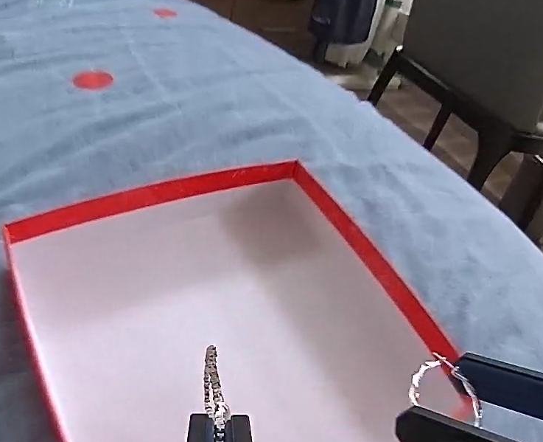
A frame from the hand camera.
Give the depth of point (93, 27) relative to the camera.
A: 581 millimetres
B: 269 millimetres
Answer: A
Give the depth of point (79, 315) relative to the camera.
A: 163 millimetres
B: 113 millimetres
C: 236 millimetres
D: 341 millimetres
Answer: C
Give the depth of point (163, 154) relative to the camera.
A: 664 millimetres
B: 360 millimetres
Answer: B
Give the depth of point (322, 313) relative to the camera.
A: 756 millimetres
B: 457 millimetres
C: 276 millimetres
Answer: C
